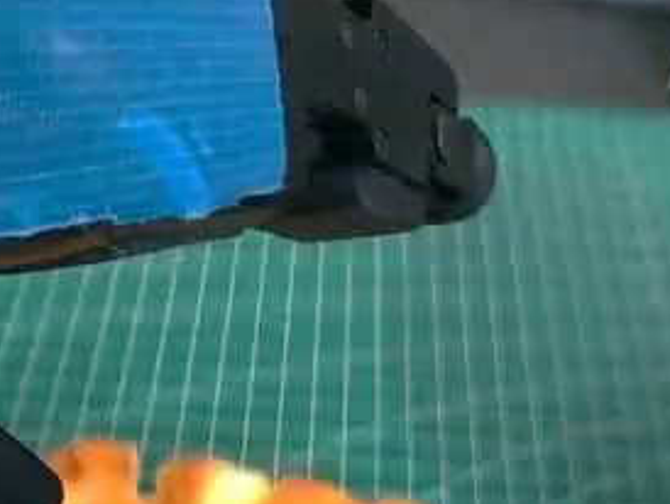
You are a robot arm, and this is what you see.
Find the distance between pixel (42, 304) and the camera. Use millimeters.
305 millimeters
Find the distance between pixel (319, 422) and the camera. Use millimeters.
283 millimeters
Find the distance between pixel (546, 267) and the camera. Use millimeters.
336 millimeters
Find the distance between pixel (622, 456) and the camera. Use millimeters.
284 millimeters
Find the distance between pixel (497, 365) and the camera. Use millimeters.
304 millimeters
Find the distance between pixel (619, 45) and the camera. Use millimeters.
1738 millimeters
